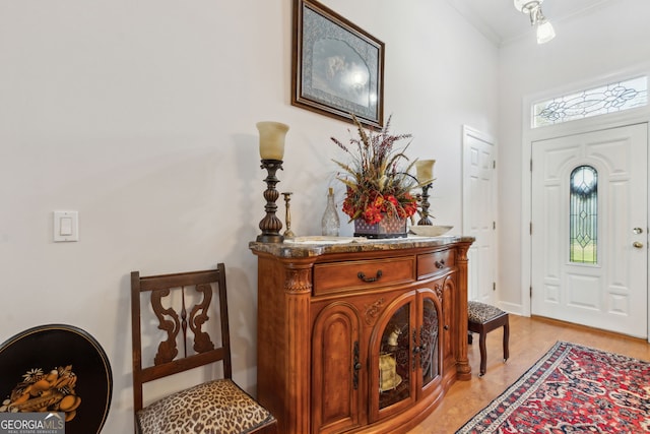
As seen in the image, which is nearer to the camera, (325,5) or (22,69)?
(22,69)

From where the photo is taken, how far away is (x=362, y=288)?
148 centimetres

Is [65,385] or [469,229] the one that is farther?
[469,229]

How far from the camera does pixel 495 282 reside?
3842 millimetres

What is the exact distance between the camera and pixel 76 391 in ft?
3.45

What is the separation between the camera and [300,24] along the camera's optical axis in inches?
73.6

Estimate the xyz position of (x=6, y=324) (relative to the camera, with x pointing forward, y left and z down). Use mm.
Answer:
(1104, 1130, 382)

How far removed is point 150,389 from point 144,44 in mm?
1526

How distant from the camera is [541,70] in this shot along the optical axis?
3594mm

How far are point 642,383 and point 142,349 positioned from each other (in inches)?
124

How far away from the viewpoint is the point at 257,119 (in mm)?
1723

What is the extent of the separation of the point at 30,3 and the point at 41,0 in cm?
4

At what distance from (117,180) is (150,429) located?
0.96 m

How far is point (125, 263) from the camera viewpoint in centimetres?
133

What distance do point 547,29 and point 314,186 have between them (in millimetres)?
2198

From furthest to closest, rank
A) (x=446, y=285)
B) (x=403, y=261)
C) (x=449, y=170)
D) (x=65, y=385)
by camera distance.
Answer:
(x=449, y=170) → (x=446, y=285) → (x=403, y=261) → (x=65, y=385)

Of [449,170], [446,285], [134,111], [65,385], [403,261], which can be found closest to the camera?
[65,385]

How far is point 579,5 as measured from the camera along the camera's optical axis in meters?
3.20

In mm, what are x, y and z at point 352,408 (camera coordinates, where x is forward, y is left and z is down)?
(1467, -132, 901)

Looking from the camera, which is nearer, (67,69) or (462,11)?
(67,69)

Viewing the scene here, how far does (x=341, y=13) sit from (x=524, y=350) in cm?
312

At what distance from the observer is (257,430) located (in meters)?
1.11

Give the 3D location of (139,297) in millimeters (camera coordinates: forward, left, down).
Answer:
(1299, 774, 335)
